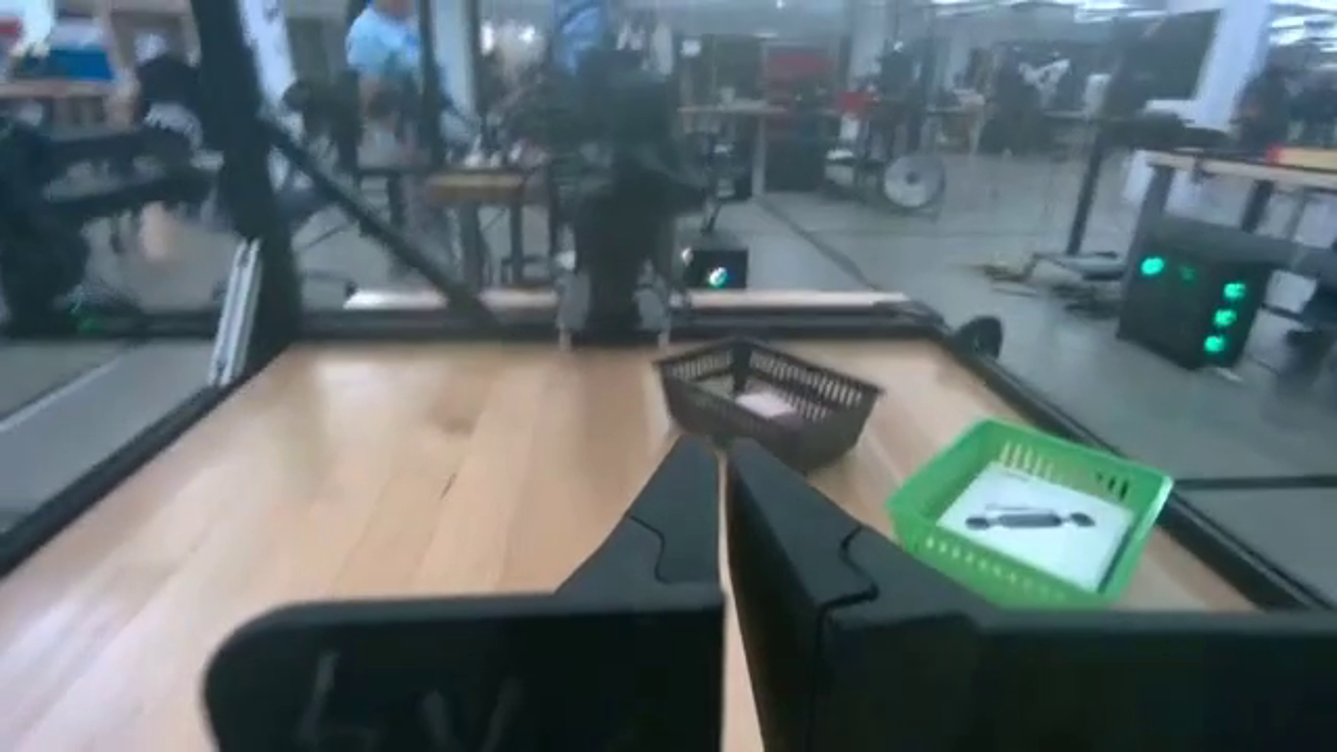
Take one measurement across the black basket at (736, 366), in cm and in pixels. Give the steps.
Actual size ≈ 17.0 cm
Opposite edges: (657, 363), (857, 436)
Apparent size = √((857 - 657)² + (436 - 363)²) = 213 px
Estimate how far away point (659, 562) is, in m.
0.068
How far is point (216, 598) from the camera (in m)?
0.369
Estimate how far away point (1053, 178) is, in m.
4.278
